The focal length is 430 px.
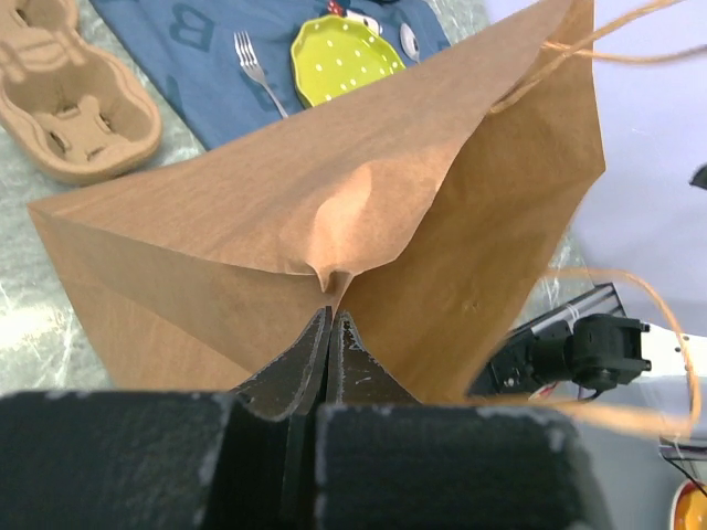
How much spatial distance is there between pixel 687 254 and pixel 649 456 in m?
0.35

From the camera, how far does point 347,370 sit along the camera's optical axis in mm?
91

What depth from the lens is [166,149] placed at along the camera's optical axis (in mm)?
430

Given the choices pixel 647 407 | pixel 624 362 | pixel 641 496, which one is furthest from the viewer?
pixel 647 407

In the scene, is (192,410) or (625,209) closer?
(192,410)

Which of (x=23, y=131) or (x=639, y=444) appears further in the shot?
(x=639, y=444)

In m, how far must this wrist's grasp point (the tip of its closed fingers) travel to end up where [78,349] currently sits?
0.30

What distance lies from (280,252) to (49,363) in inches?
11.62

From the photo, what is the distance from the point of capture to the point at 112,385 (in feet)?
1.16

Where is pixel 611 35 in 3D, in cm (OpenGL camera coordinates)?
(42.8, 38.3, -70.5)

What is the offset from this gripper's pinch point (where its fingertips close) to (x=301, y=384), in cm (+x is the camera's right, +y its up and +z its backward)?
(-0.4, -0.5, 6.6)

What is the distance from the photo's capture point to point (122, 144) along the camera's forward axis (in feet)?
1.17

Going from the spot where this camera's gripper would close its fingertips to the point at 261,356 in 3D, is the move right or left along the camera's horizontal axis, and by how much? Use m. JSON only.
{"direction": "left", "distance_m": 0.031}

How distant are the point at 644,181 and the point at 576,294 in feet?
0.71

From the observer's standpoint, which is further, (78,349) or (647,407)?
(647,407)

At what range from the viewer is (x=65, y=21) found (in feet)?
1.15

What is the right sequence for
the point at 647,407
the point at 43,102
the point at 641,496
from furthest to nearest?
the point at 647,407 > the point at 641,496 > the point at 43,102

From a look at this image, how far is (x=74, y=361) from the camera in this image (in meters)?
0.35

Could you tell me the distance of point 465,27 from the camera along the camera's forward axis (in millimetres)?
779

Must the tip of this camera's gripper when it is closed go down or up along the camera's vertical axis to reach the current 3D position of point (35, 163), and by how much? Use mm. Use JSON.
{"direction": "up", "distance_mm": 96}

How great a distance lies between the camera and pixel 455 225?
0.31m

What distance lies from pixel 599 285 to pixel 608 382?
34.0 cm

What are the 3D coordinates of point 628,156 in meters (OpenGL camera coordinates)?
(0.467, 0.189, -0.724)

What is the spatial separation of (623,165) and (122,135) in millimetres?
757

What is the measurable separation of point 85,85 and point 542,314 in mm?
658

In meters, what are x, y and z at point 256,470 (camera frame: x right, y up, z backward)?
(-0.010, -0.022, -0.046)

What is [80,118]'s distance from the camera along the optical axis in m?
0.37
